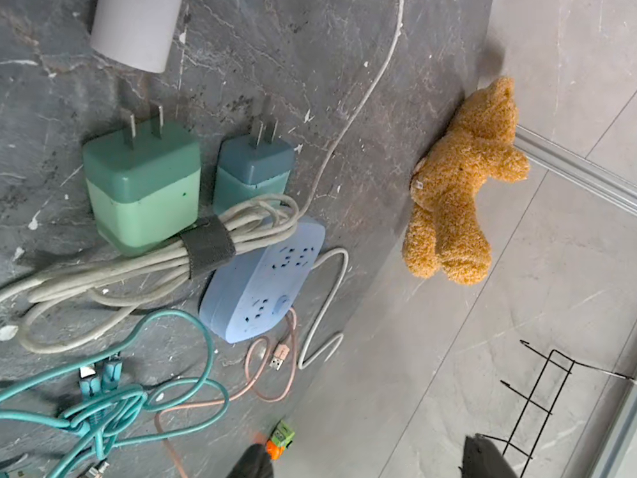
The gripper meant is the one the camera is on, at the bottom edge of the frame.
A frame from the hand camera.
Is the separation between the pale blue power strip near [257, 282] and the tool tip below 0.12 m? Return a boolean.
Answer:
false
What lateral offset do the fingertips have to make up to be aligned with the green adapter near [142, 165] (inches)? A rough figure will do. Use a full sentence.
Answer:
To be in line with the green adapter near [142, 165], the fingertips should slide 4 in left.
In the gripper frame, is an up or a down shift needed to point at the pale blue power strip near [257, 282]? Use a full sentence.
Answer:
For pointing at the pale blue power strip near [257, 282], the required vertical shift in the gripper's own frame is down.
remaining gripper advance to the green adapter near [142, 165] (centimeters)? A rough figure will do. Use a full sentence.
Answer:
Ignoring sideways offset, the green adapter near [142, 165] is ahead of the fingertips along the approach axis by 10 cm.
